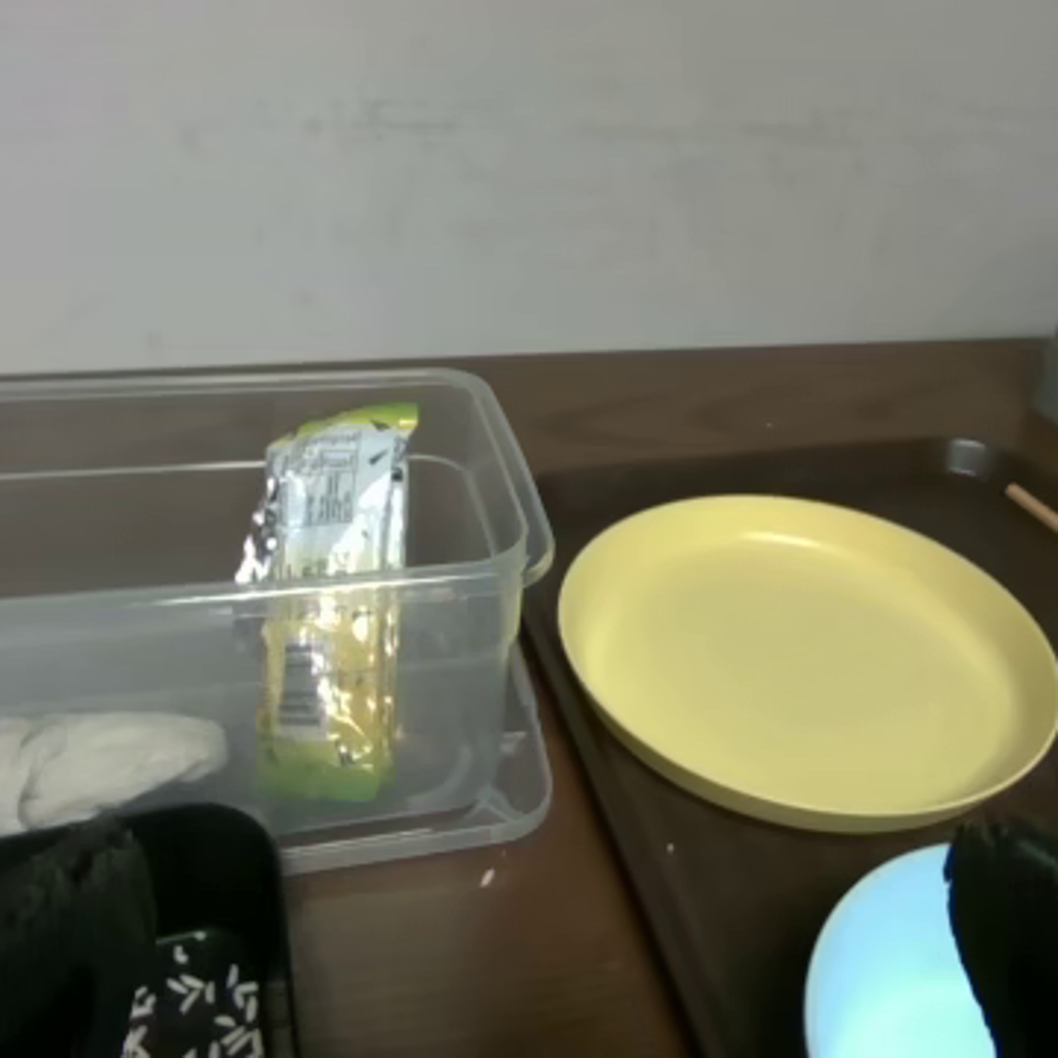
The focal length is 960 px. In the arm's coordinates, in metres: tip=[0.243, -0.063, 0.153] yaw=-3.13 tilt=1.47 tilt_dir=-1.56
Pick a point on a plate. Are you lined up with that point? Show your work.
Plate: at (815, 665)
Going straight down, the gripper lands: below the picture
Error right in the picture ~ 0.117 m
Error up in the picture ~ 0.223 m
Picture right, in the arm's axes = (cos(yaw), sin(yaw)) = (cos(-3.13), sin(-3.13)) = (-1.000, -0.012)
Picture up, in the arm's axes = (-sin(yaw), cos(yaw)) = (0.012, -1.000)
Move = error right * picture right + error up * picture up = 0.117 * (-1.000, -0.012) + 0.223 * (0.012, -1.000) = (-0.114, -0.224) m
Target = tip + move = (0.243, -0.063) + (-0.114, -0.224) = (0.129, -0.287) m
Length of the move = sqrt((-0.114)**2 + (-0.224)**2) = 0.251 m
Lined up (within 0.02 m)? 0.251 >= 0.02, so no
